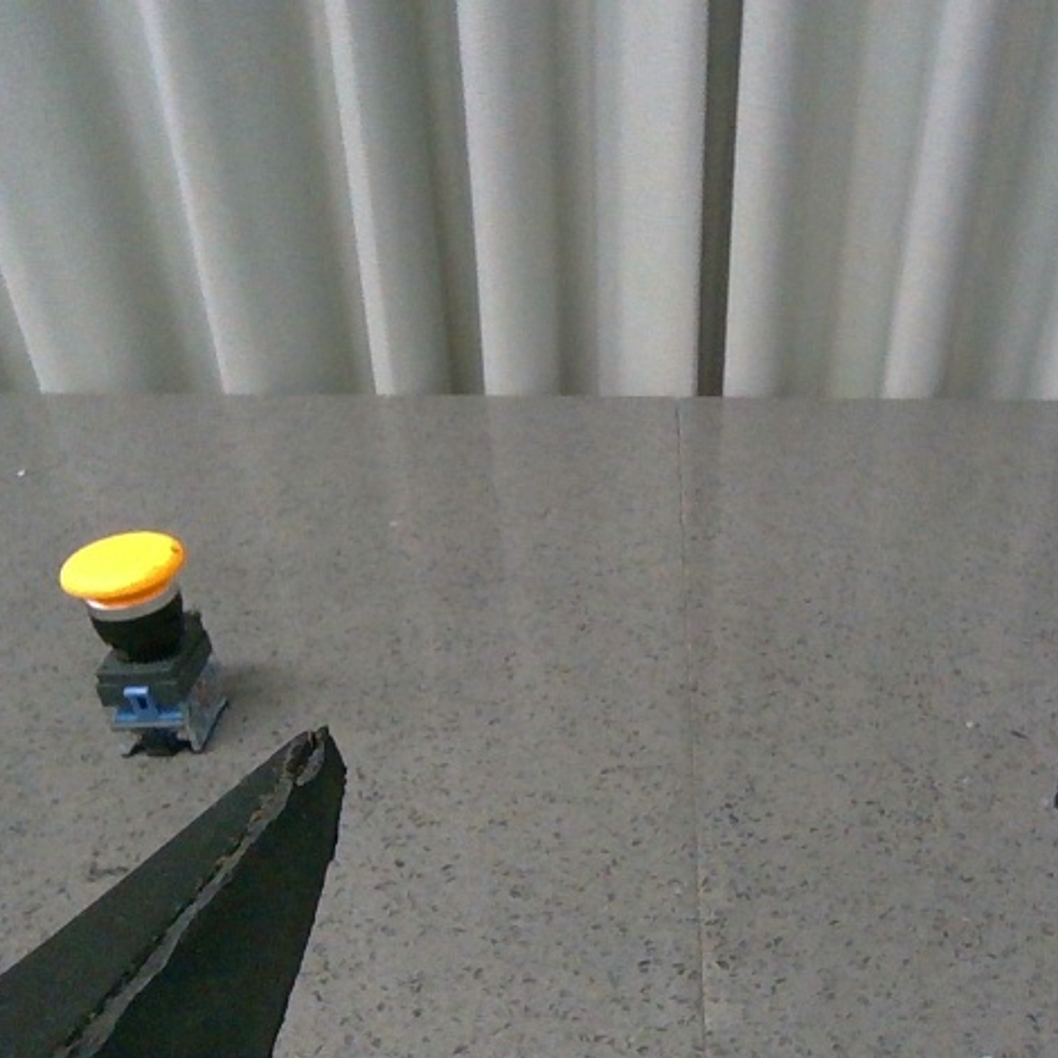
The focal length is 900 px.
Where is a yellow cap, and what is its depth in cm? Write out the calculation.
Pixel: (124, 568)
Endpoints: (61, 568), (181, 568)
Size in the image = 181 - 61 = 120 px
Physical size ≈ 3.8 cm
Depth = focal length · physical size / size in the image = 900 · 3.8 / 120 = 28.5 cm
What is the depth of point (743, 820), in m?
0.30
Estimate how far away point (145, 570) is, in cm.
29.3
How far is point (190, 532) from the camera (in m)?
0.47
